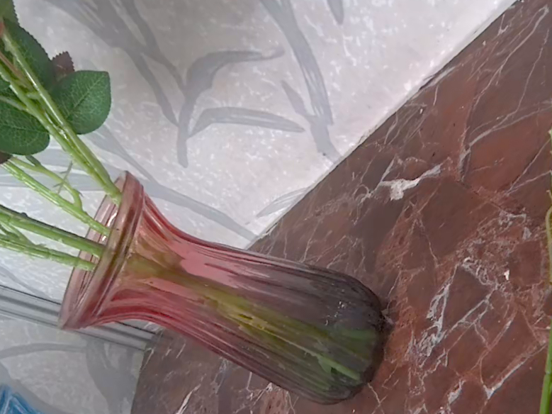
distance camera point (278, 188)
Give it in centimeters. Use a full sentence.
Point (278, 188) lies at roughly 68.3 cm from the camera.
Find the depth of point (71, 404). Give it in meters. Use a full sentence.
In camera coordinates, point (71, 404) has a depth of 0.908 m.
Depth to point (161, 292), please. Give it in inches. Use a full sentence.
The camera is separated from point (161, 292) by 12.7 in.
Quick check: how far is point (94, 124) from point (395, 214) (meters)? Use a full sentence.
The real-world distance between point (94, 124) and point (395, 214) is approximately 0.248 m.
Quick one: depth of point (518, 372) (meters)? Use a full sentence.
The camera sees point (518, 372) at a depth of 0.261 m.
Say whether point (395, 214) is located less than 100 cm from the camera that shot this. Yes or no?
yes
